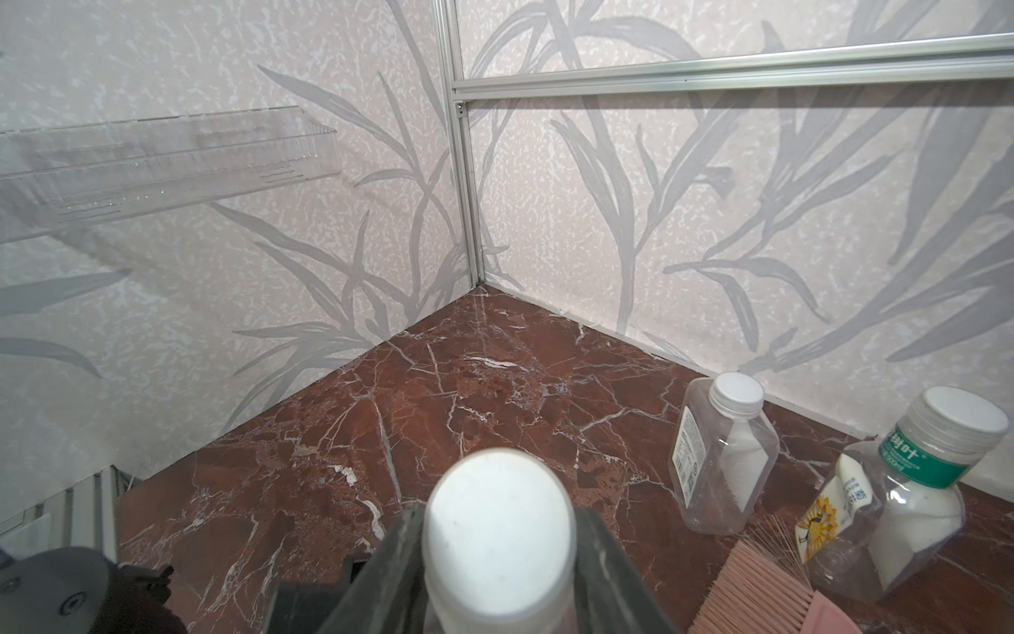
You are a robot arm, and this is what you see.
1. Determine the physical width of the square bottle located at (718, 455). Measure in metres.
0.097 metres
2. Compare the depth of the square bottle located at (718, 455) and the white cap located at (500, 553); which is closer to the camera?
the white cap
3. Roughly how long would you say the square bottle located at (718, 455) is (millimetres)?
168 millimetres
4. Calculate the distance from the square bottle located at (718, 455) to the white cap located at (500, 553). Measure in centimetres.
32.6 centimetres
